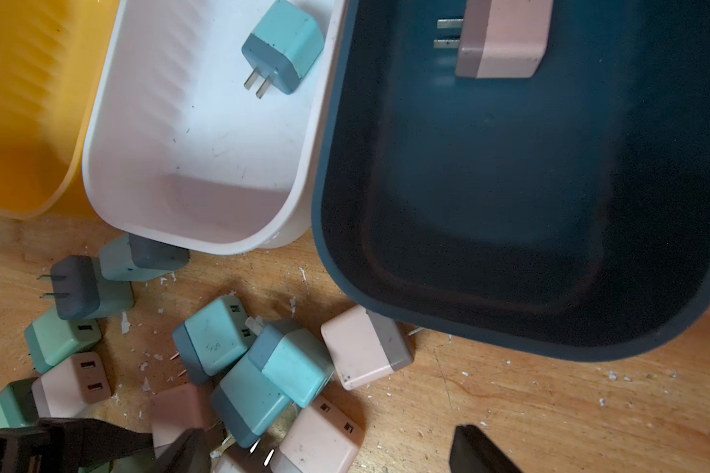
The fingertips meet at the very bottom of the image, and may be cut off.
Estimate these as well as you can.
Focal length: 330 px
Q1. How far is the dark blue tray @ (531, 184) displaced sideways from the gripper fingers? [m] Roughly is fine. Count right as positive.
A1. 0.12

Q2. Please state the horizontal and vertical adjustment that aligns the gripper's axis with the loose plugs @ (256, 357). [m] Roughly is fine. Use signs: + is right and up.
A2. [-0.04, -0.05]

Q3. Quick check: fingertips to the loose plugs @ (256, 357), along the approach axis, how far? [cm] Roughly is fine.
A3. 9

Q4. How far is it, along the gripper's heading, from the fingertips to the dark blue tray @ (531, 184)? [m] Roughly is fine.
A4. 0.13

